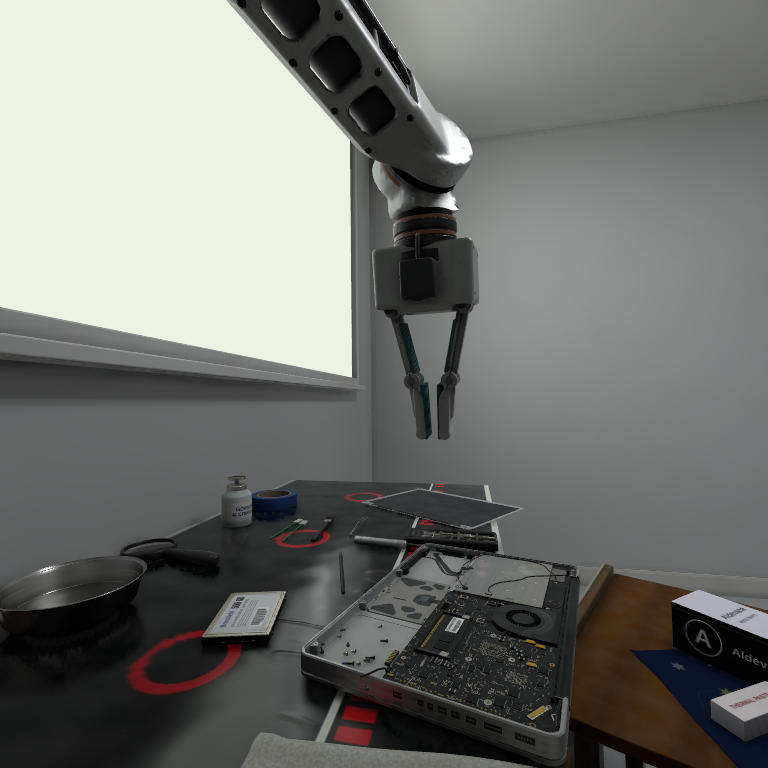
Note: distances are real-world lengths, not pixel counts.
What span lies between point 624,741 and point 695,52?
2589 mm

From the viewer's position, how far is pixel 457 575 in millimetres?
564

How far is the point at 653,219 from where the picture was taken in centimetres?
223.1

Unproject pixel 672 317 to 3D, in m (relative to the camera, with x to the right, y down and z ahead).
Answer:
(1.534, -0.354, 2.193)

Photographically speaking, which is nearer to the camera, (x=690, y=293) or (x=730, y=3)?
(x=730, y=3)

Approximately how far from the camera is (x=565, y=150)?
233.7cm

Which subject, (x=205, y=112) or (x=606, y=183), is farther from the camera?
(x=606, y=183)

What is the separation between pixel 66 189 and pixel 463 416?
2.068 metres

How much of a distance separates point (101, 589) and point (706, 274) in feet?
9.065

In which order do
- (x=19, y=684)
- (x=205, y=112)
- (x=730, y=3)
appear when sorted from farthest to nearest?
(x=730, y=3), (x=205, y=112), (x=19, y=684)

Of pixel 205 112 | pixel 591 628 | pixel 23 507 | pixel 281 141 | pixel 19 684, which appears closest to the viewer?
pixel 19 684

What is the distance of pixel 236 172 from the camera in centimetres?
105.7

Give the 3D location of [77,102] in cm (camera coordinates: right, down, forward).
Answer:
(-46.4, -42.6, 62.4)

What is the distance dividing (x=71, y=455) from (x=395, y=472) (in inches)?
77.45

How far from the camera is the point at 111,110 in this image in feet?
2.245

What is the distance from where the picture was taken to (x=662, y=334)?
2200 millimetres

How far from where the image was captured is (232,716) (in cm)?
33.1

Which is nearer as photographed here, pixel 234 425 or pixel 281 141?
pixel 234 425

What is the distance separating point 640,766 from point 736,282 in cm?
219.9

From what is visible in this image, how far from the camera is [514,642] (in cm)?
39.7

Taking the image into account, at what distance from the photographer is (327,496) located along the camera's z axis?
3.617ft

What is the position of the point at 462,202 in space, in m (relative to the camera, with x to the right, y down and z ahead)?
(0.465, -1.075, 2.442)

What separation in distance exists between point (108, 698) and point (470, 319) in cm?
227.5
